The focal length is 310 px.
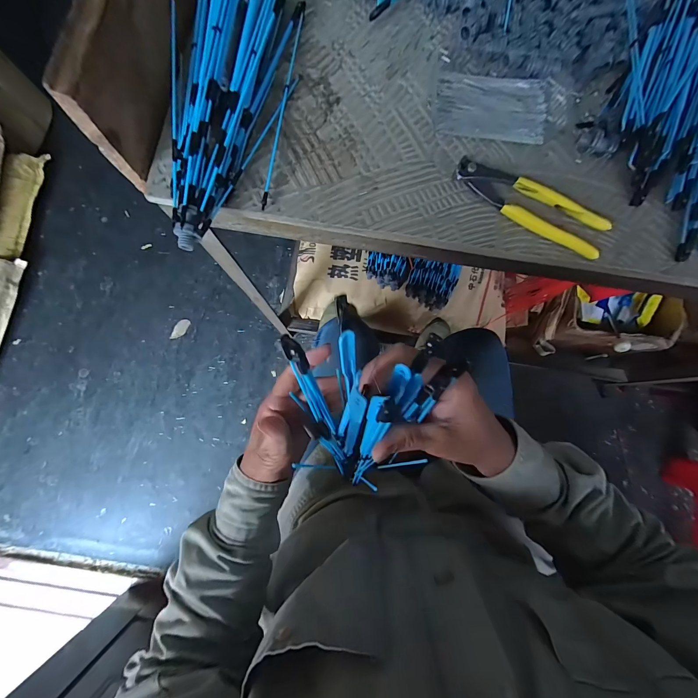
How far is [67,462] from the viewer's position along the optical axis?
96.2cm

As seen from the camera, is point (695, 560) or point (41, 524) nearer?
point (695, 560)

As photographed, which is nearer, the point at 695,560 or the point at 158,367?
the point at 695,560

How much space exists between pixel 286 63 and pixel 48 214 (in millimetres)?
1214

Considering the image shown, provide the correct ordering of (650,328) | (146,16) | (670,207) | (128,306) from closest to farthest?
(146,16) → (670,207) → (650,328) → (128,306)

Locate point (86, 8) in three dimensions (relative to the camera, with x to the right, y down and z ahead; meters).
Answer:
(-0.201, -0.261, 0.240)

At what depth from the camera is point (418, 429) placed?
0.217 m

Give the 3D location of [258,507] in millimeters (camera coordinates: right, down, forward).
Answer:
(-83, 145, 288)

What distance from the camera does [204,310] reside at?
106.1 cm

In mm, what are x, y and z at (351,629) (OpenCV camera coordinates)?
(1, 164, 184)

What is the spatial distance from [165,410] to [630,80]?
1216mm

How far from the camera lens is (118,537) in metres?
0.936

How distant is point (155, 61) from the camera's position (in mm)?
315

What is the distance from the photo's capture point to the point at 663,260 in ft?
1.071

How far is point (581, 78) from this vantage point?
1.181ft

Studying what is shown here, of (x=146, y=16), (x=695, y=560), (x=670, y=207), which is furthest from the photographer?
(x=670, y=207)

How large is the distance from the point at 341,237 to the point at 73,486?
115.5cm

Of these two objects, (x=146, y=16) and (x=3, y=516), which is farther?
(x=3, y=516)

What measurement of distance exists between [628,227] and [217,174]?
1.391 feet

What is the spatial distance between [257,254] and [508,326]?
0.869 metres

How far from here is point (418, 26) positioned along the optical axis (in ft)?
1.211

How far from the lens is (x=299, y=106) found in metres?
0.346

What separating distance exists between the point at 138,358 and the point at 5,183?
25.78 inches
